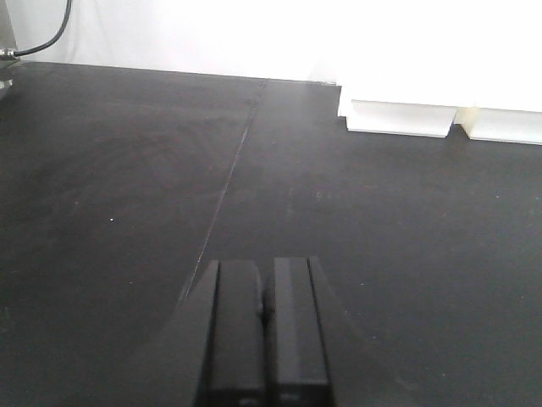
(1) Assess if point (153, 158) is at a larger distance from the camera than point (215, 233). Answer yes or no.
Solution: Yes
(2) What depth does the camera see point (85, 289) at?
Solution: 31.4 cm
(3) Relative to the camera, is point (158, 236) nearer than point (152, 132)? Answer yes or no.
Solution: Yes
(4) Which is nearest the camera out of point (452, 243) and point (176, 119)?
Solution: Point (452, 243)
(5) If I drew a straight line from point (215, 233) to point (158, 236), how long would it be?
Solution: 5.0 cm
